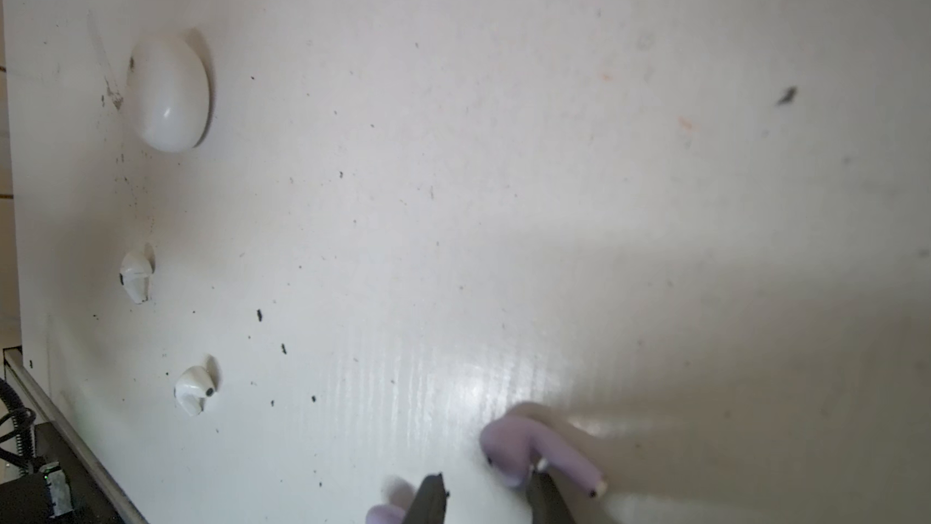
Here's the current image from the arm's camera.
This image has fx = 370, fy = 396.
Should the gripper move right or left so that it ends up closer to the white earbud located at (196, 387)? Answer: Left
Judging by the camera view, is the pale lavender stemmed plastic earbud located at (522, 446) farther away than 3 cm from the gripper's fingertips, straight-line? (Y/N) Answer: N
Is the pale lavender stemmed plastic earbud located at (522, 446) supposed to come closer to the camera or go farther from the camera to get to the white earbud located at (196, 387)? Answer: Farther
